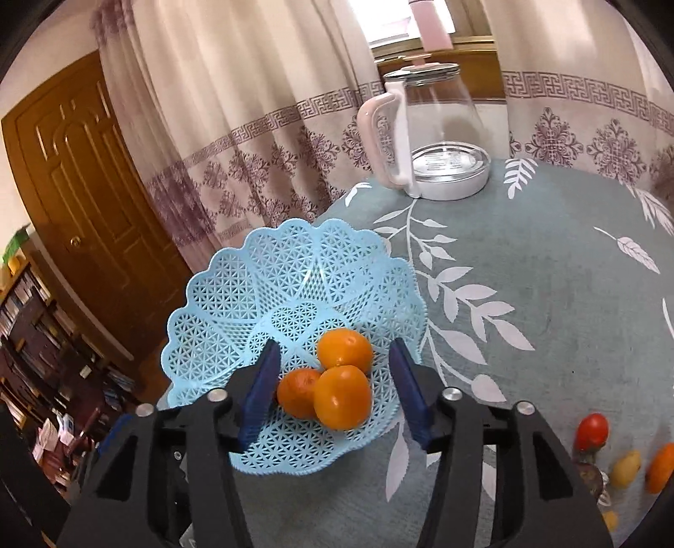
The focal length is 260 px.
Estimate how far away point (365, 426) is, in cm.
13.2
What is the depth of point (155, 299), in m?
1.447
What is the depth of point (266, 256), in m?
0.262
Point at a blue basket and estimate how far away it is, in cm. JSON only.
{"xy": [298, 280], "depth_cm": 26.4}
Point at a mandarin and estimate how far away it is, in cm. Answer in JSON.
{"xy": [340, 347], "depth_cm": 17.5}
